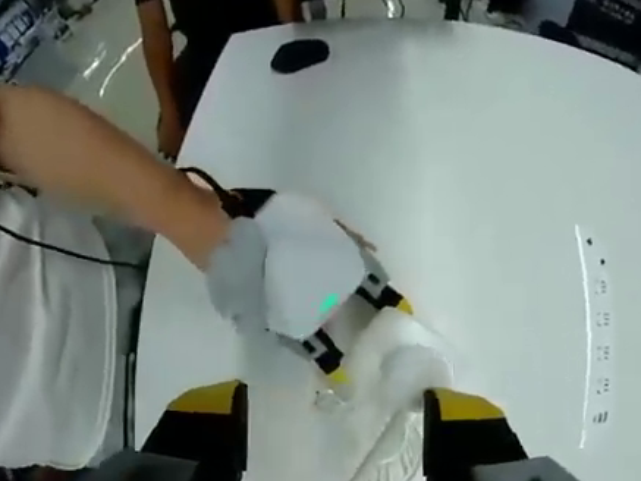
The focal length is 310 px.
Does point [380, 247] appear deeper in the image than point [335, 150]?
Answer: No
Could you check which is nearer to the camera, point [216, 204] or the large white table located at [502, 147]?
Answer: Point [216, 204]
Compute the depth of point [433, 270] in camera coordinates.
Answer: 319 millimeters
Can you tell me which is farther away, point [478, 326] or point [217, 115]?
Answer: Point [217, 115]
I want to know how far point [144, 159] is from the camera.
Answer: 220 millimeters
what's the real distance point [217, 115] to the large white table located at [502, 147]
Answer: 430 millimeters
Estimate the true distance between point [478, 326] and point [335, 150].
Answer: 274 millimeters
